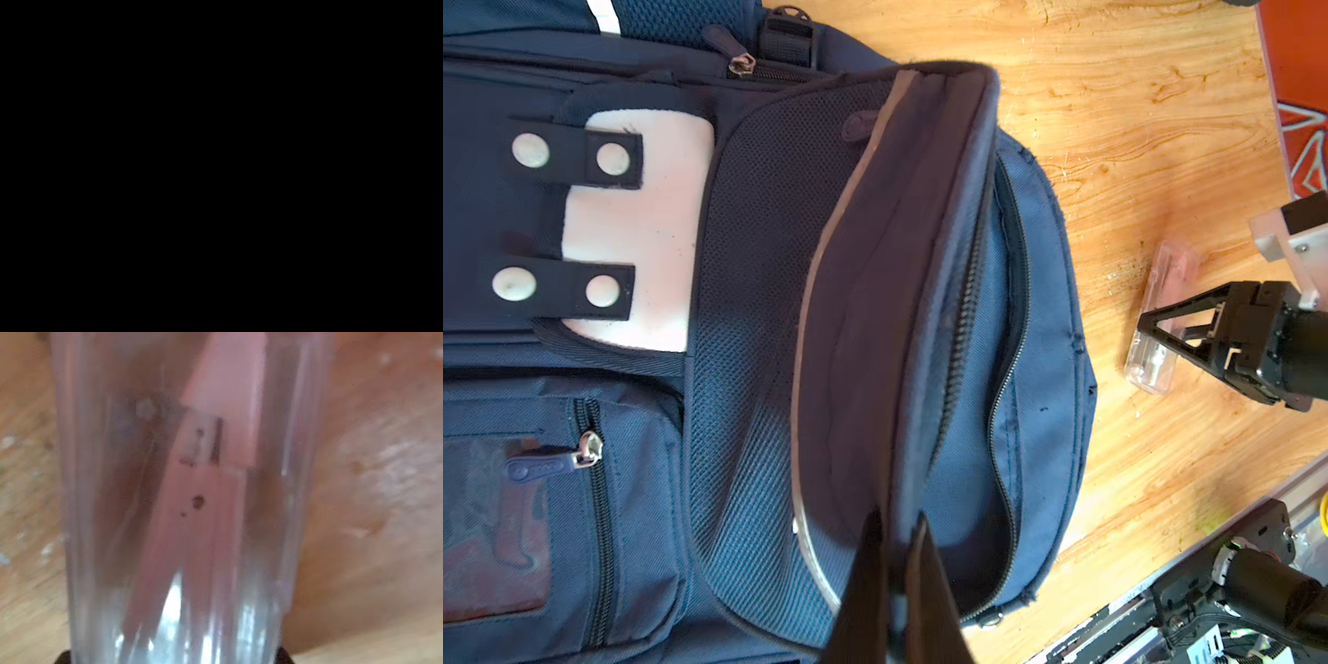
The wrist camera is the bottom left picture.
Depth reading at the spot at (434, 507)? 84 millimeters
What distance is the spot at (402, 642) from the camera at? 101 millimeters
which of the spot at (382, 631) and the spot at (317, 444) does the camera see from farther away The spot at (382, 631)
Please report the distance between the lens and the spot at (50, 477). 88 millimeters
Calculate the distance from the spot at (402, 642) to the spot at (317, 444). 53 millimeters
